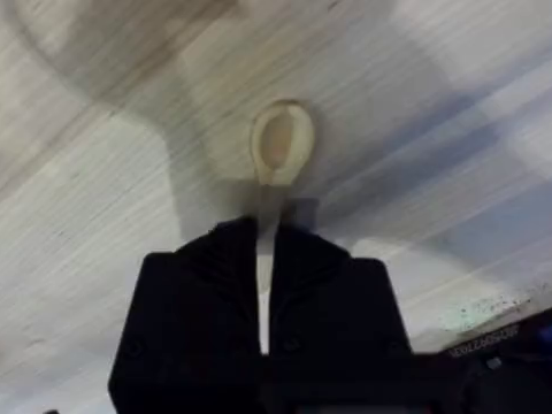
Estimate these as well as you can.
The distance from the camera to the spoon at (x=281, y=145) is 175 mm.
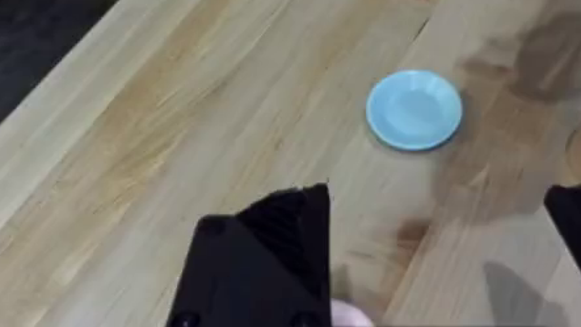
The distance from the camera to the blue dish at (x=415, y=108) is 402 mm.
